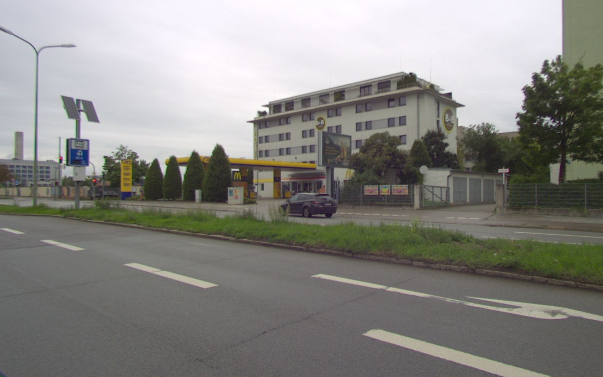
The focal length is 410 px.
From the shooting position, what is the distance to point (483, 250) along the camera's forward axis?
280 inches

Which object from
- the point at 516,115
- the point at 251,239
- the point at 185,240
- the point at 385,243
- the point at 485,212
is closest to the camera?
the point at 385,243

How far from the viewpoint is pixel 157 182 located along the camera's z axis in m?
56.0

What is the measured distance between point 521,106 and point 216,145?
104 ft

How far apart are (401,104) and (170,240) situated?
5231 cm

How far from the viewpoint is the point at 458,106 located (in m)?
64.5

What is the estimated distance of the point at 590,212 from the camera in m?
19.7

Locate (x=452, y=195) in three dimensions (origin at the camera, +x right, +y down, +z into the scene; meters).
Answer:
(11.85, 0.52, 31.54)

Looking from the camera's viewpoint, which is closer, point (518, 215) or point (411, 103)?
point (518, 215)

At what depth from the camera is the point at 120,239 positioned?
41.2ft

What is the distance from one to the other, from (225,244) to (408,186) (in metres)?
25.4

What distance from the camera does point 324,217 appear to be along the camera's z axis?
85.4ft

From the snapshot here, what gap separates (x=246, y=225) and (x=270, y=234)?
98.4 inches

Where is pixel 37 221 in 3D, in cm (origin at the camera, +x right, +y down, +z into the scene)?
(-1287, 155, 2124)

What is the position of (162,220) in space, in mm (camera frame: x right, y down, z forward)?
(-5524, 1226, 16992)

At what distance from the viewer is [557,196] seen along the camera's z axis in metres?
21.2

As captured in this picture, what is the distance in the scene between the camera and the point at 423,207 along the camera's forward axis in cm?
2832

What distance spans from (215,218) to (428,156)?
30212 millimetres

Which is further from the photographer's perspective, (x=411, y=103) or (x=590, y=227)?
(x=411, y=103)

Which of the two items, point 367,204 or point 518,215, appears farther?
point 367,204

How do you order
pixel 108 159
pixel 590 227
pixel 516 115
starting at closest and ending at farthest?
pixel 590 227
pixel 516 115
pixel 108 159

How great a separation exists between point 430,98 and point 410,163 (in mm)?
28966

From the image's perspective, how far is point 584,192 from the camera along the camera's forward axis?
2018cm
